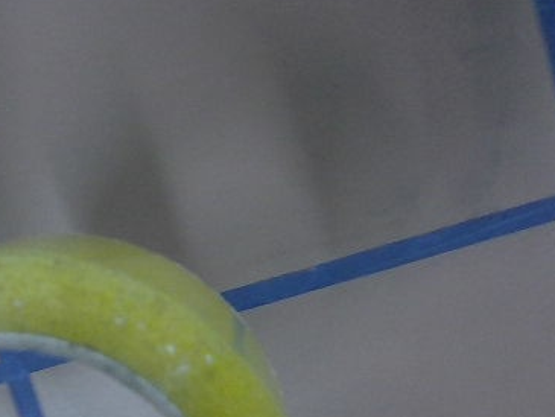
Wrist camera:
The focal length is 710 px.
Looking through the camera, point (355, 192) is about 27.9 cm away.
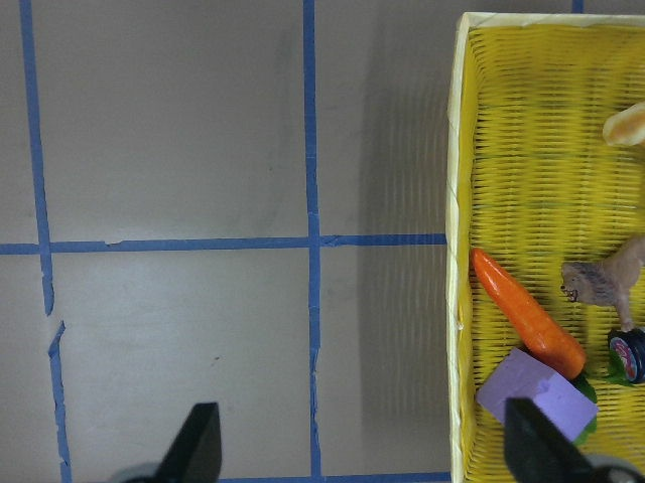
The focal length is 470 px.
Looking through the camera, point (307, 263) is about 42.3 cm away.
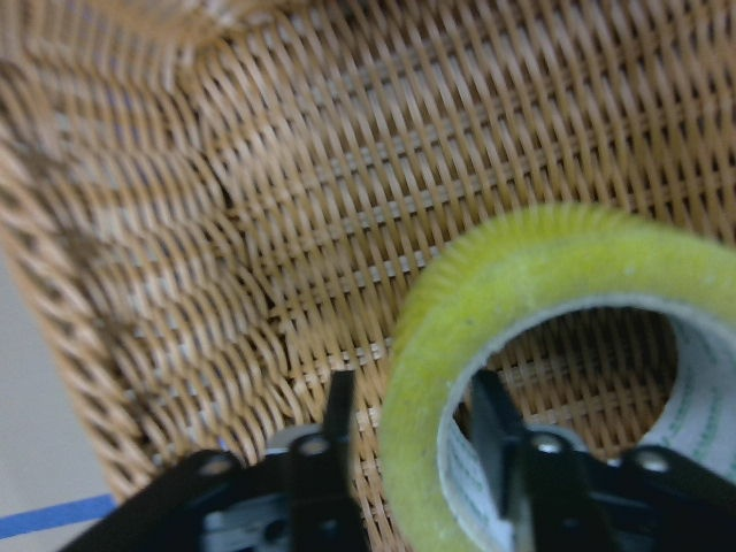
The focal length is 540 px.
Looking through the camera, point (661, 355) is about 18.7 cm away.
